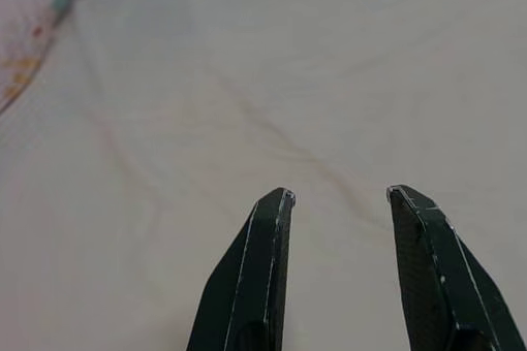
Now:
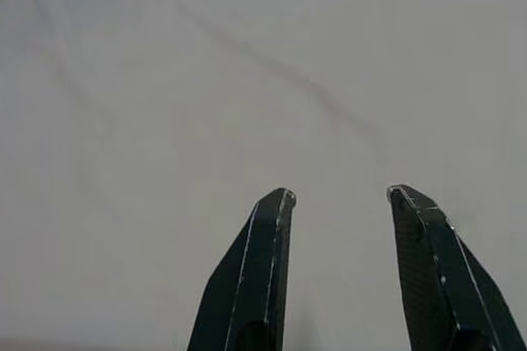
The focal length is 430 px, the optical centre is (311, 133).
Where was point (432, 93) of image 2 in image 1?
[447, 197]
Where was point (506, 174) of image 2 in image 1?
[508, 293]
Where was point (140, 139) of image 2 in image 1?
[181, 224]
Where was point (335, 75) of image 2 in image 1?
[359, 169]
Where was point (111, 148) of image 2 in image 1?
[155, 230]
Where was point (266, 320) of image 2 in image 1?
on the gripper
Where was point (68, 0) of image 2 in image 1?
[114, 59]
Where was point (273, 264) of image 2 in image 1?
on the gripper
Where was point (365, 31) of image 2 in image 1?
[389, 121]
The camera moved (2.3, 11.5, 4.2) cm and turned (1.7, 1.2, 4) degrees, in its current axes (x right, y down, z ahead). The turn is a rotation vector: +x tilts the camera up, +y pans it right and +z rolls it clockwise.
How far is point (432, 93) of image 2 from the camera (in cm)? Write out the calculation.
Same point in image 1: (447, 197)
Lens distortion: small
Corrected for the turn = (447, 197) rotated by (-1.7, -1.2, -4) degrees = (442, 200)
Parallax in y = 200 - 93 = 107 px
Pixels from centre = 200 - 133 = 67 px
Depth = (focal length · move down - pixels from centre · move ahead) / parallax = (430 · 11.5 - 67 · 4.2) / 107 = (4945 - 281.4) / 107 = 4663.6 / 107 = 43.6 cm
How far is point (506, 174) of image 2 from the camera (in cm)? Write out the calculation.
Same point in image 1: (508, 293)
Lens distortion: small
Corrected for the turn = (508, 293) rotated by (-1.7, -1.2, -4) degrees = (510, 292)
Parallax in y = 292 - 174 = 118 px
Pixels from centre = 292 - 133 = 159 px
Depth = (focal length · move down - pixels from centre · move ahead) / parallax = (430 · 11.5 - 159 · 4.2) / 118 = (4945 - 667.8) / 118 = 4277.2 / 118 = 36.2 cm
